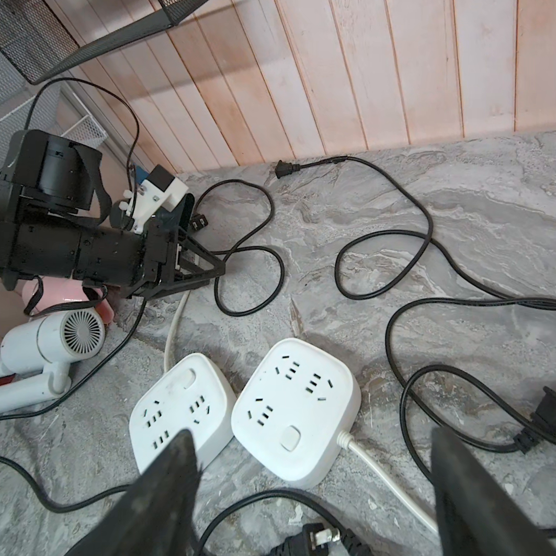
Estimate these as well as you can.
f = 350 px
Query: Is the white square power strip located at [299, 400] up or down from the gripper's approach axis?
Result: down
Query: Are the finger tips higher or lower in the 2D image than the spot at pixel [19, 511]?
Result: higher
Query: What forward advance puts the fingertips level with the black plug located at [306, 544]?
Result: approximately 7.2 cm
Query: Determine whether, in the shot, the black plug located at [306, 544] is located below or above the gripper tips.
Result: below
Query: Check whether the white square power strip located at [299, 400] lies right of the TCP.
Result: nope
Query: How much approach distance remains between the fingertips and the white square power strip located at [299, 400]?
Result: approximately 15.5 cm
